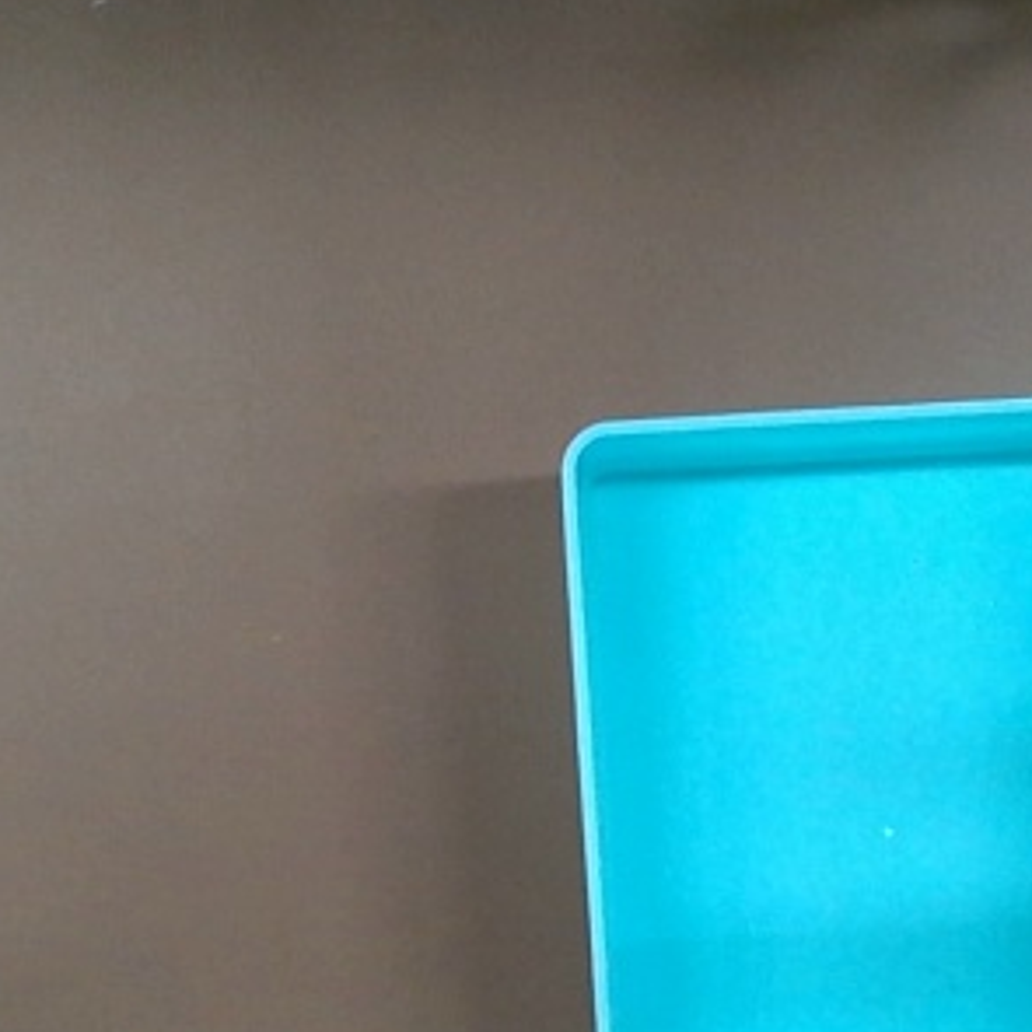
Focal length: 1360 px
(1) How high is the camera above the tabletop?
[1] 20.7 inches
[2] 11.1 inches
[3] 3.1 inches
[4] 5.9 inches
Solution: [1] 20.7 inches
